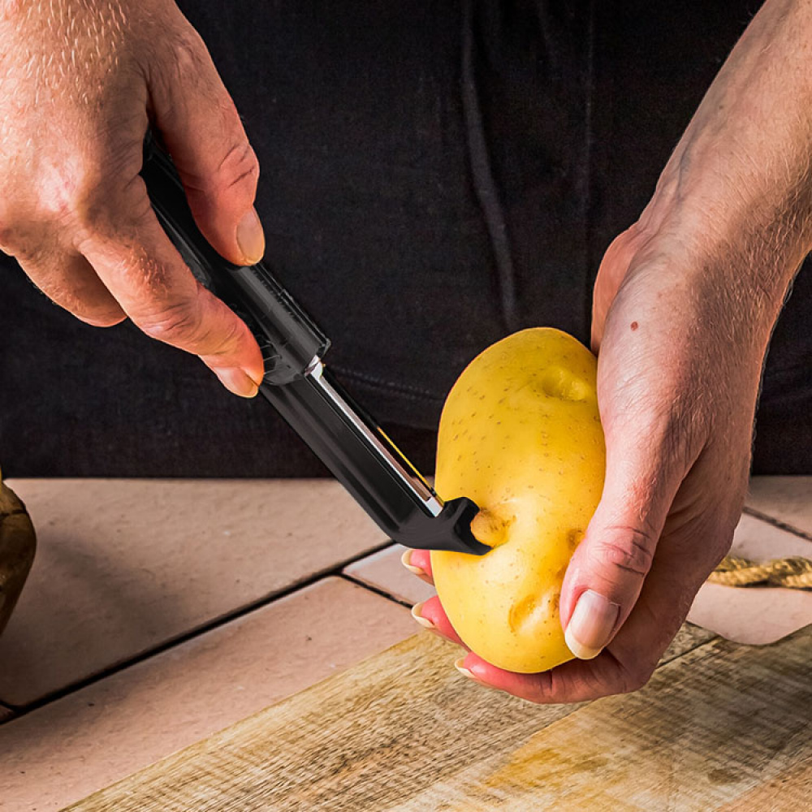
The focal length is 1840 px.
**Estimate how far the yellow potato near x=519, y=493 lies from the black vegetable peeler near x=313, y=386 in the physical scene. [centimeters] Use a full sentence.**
The real-world distance between the black vegetable peeler near x=313, y=386 and the yellow potato near x=519, y=493 is approximately 6.6 centimetres.

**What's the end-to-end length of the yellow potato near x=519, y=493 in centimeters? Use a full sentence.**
The estimate for the length of the yellow potato near x=519, y=493 is 9.7 centimetres.

